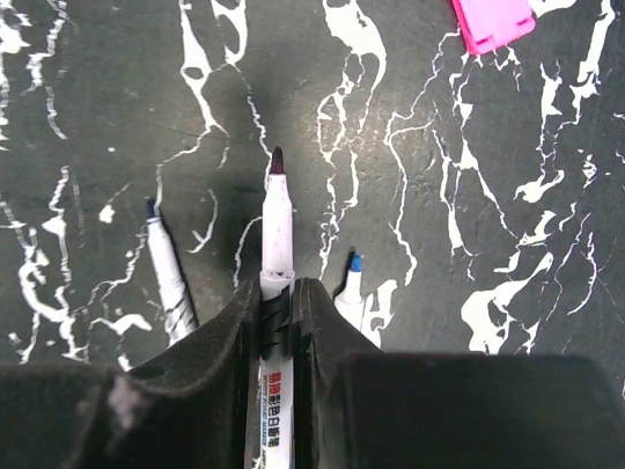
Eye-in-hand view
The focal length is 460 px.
Estimate the camera's range to the point at (x=71, y=352). In cm, please. Format: JSON
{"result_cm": 19.3}
Range to the point at (x=340, y=49) (cm)? Format: JSON
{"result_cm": 17.6}
distance from camera to the point at (x=204, y=215) (cm)? Format: JSON
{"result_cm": 18.5}
is the point at (x=338, y=323) nearer to camera compared to the point at (x=440, y=449)
Format: JSON
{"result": false}
From the camera, how far is the point at (x=286, y=356) (cm)? Format: JSON
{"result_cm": 13.2}
I'm checking: the point at (x=347, y=134) further than 8.5 centimeters from the camera? Format: JSON
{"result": true}
